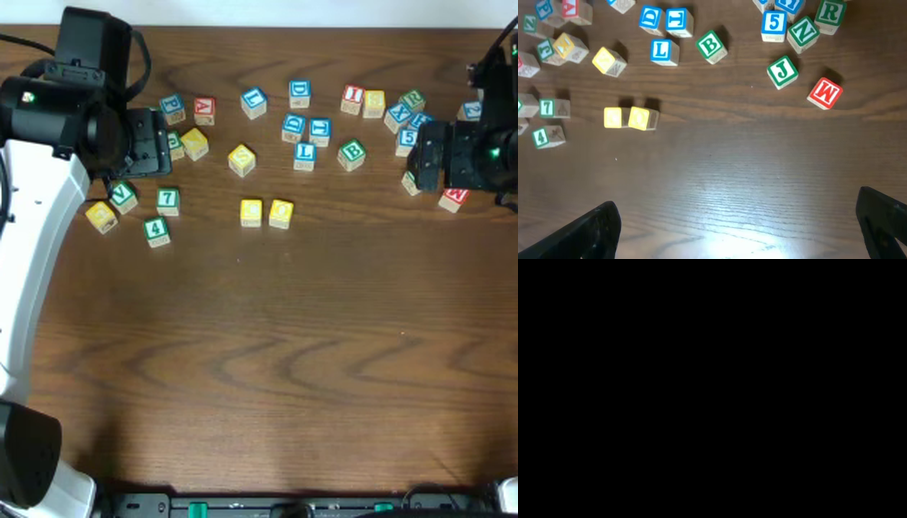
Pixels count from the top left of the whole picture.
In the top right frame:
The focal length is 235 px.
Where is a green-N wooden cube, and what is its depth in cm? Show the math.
Pixel: (802, 32)
Edge pixels: (794, 23), (810, 45)
Span in pixels = √((810 − 794)² + (45 − 23)²) = 27 px
Real span ≈ 3.5 cm
Distance = focal length × real span / span in pixels = 235 × 3.5 / 27 = 30.5 cm
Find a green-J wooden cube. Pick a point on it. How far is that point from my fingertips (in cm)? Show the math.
Where the fingertips would meet: pixel (728, 213), depth ≈ 9.5 cm
Green-J wooden cube: pixel (782, 71), depth ≈ 29.6 cm
Forward = object depth − fingertip depth = 29.6 − 9.5 = 20.1 cm
Right of the fingertips ≈ 6.8 cm
Down from the fingertips ≈ -10.7 cm
Straight-line distance = √(forward² + right² + down²) = √(20.1² + 6.8² + (-10.7)²) = 23.8 cm
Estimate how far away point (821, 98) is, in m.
0.288
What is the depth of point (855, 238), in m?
0.312
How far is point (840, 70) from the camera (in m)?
0.310
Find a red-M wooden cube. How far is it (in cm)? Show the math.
Pixel: (823, 92)
Edge pixels: (817, 106), (832, 82)
Span in pixels = √((832 − 817)² + (106 − 82)²) = 28 px
Real span ≈ 3.4 cm
Distance = focal length × real span / span in pixels = 235 × 3.4 / 28 = 28.5 cm
